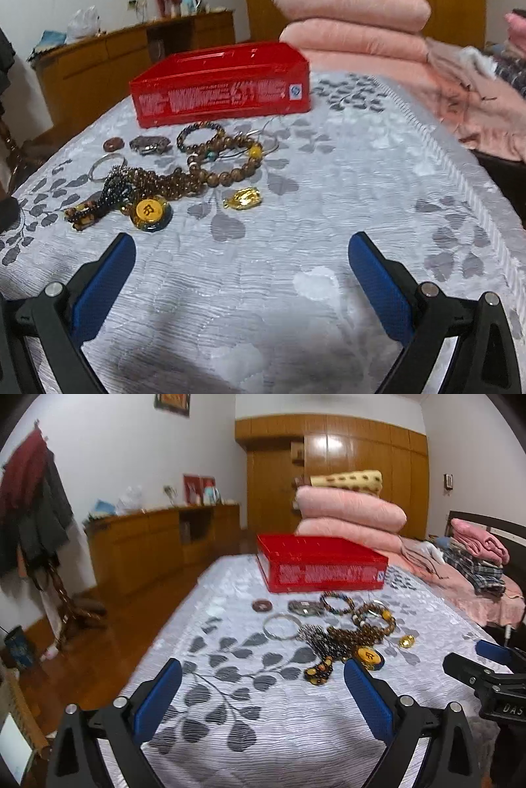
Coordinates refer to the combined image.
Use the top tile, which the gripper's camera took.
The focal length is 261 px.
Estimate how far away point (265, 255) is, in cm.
15.7
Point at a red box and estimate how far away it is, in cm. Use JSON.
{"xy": [224, 85], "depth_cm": 31.5}
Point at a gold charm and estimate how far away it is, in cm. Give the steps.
Location: (244, 199)
Edges: (223, 206), (260, 194)
Apparent size = sqrt((260 - 223)^2 + (206 - 194)^2) = 39 px
Real size: about 3.0 cm
Depth = focal length * real size / apparent size = 261 * 3.0 / 39 = 20.1 cm
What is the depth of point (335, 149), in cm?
25.1
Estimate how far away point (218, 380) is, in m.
0.091
